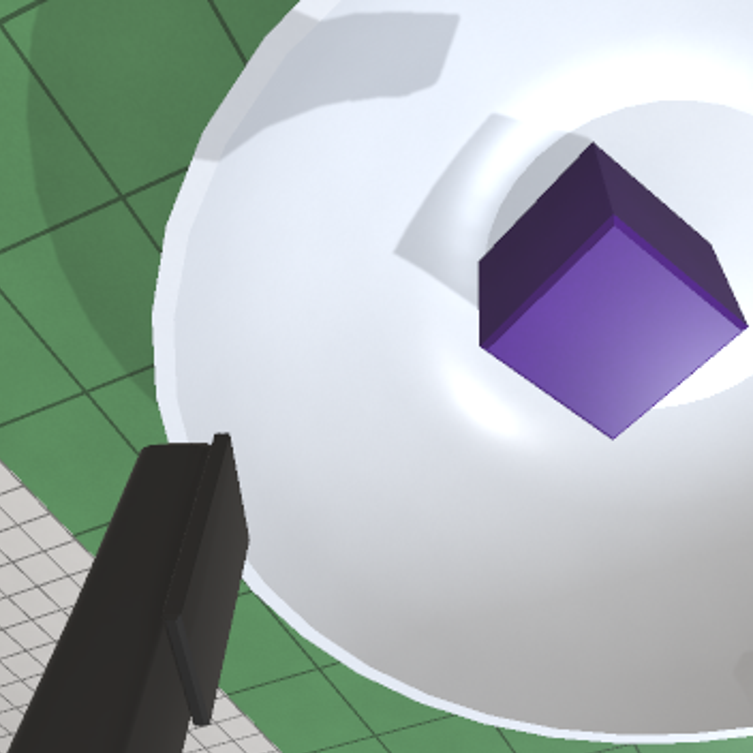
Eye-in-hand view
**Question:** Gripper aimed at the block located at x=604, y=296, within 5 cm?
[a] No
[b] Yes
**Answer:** b

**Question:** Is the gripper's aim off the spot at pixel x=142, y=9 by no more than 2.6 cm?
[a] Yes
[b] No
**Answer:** b

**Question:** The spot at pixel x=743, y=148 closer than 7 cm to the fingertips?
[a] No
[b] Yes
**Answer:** a

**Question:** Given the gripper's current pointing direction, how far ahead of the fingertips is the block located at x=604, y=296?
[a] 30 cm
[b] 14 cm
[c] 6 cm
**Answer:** c

